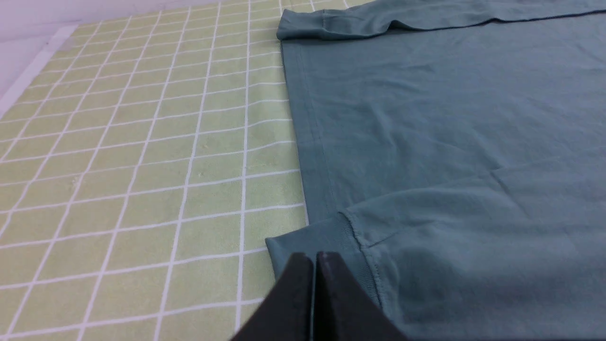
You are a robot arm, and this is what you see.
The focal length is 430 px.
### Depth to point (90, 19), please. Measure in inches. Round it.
27in

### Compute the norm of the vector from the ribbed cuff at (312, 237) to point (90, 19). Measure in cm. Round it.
61cm

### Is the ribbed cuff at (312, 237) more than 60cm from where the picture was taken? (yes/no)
no

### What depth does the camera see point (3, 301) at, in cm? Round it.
28cm

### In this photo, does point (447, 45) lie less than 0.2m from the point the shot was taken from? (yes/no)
no

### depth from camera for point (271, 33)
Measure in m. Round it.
0.58m

